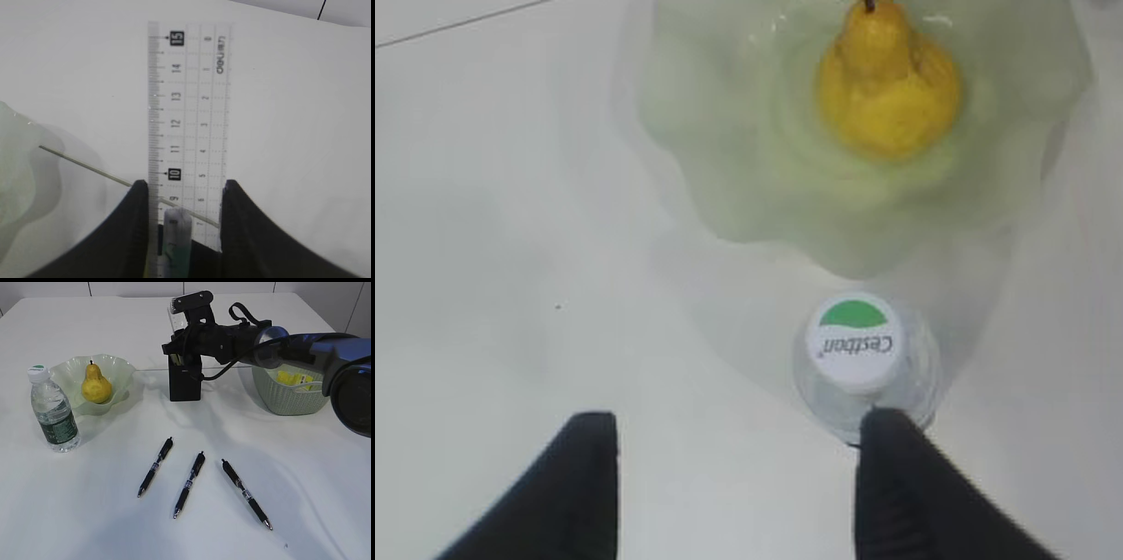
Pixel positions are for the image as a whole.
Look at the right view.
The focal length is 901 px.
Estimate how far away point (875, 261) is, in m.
0.423
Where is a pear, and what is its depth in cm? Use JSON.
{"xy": [886, 83], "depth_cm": 42.5}
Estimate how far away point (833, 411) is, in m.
0.320
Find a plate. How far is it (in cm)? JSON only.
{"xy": [717, 140], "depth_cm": 47.7}
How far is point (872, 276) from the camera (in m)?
0.432
